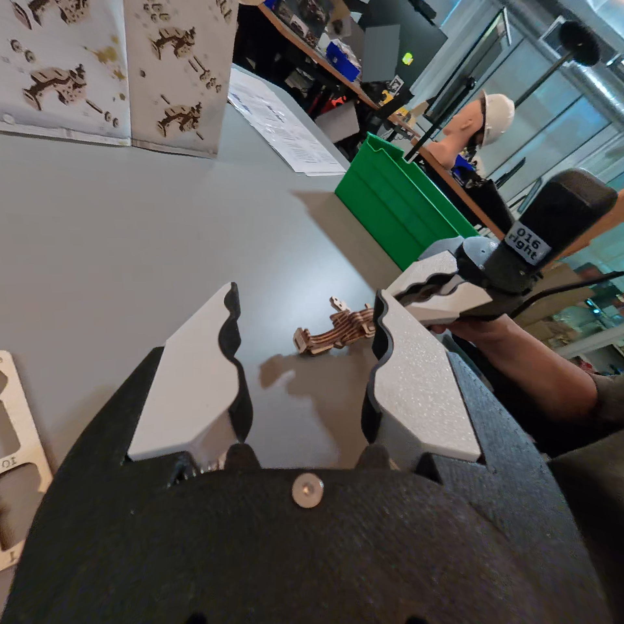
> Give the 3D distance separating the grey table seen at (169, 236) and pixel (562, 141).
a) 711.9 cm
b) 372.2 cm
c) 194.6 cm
a) 711.9 cm
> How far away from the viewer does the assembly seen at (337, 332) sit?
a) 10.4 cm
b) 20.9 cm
b) 20.9 cm
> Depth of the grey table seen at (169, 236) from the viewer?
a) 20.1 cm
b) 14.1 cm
a) 20.1 cm
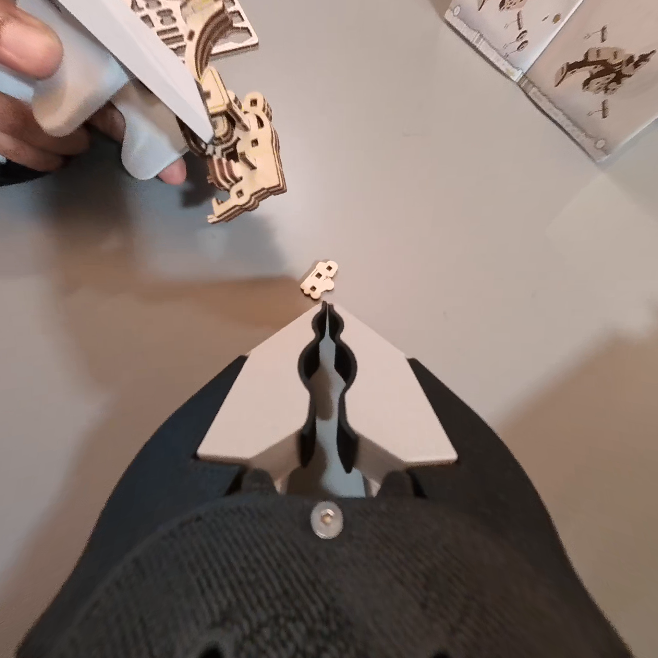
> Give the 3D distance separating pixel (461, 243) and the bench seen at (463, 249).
0.4 cm
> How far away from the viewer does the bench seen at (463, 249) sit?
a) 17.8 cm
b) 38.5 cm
a) 17.8 cm
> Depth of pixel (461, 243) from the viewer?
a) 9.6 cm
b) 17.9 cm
b) 17.9 cm
